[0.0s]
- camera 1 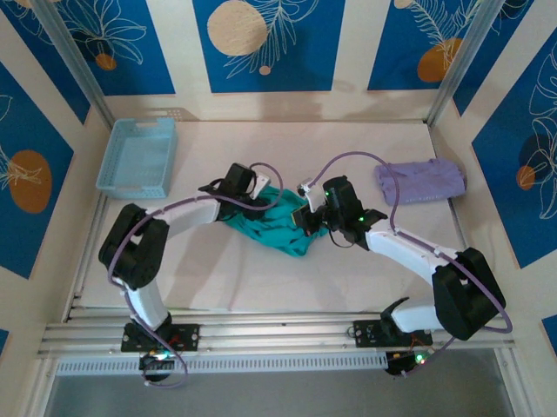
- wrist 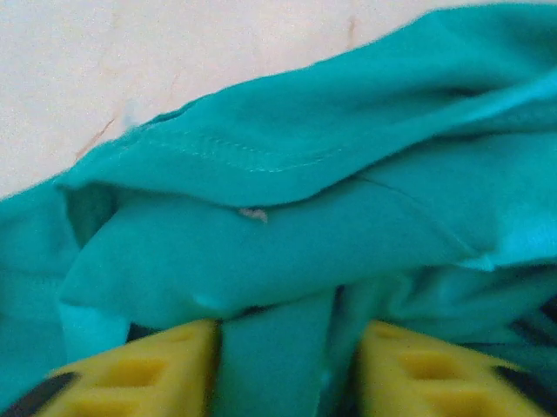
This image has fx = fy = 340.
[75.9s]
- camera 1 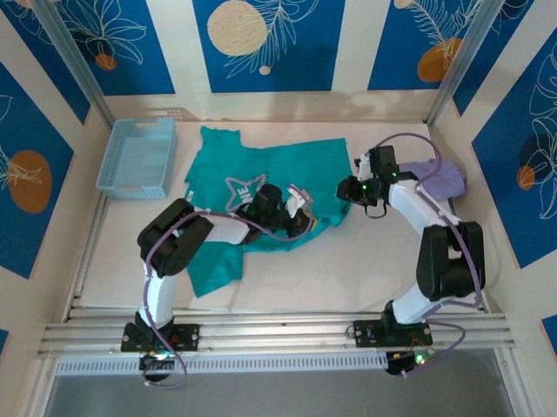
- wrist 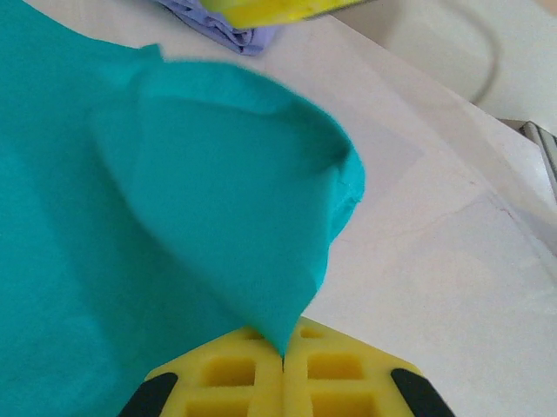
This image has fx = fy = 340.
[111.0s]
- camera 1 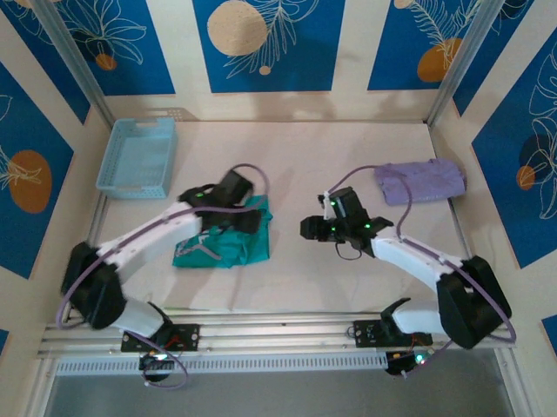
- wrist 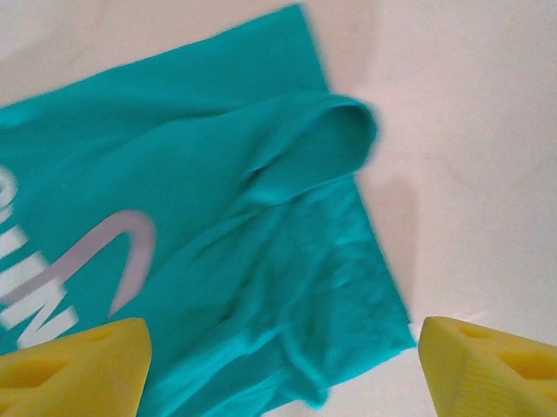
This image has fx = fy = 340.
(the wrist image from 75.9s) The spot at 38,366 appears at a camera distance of 12 centimeters.
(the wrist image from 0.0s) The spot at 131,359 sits 7 centimeters from the camera.
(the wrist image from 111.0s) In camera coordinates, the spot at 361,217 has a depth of 22 centimeters.
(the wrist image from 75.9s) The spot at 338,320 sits 18 centimeters from the camera.
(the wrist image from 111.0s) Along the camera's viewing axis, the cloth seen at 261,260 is 20 centimeters out.
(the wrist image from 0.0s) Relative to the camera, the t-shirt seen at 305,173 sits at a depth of 8 centimeters.
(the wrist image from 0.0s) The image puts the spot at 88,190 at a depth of 10 centimeters.
